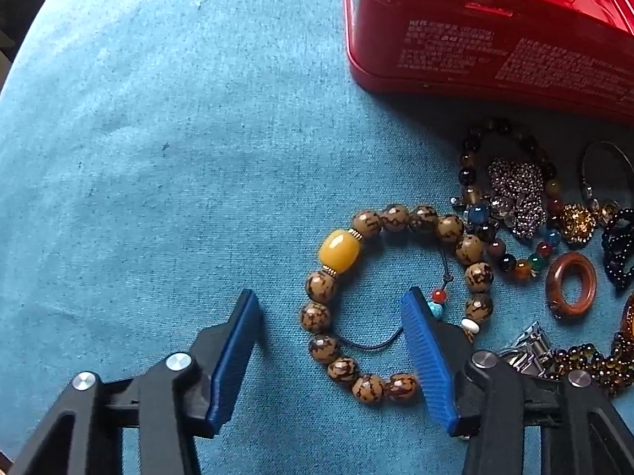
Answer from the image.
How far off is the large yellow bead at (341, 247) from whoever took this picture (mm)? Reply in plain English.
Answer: The large yellow bead at (341, 247) sits 119 millimeters from the camera.
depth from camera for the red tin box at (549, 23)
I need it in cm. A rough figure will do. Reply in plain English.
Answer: The camera sees the red tin box at (549, 23) at a depth of 9 centimeters.
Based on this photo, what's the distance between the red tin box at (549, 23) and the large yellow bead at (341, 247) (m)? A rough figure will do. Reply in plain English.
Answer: A straight line from the red tin box at (549, 23) to the large yellow bead at (341, 247) would be 0.11 meters long.
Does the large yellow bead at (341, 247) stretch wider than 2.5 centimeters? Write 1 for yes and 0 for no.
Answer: 0
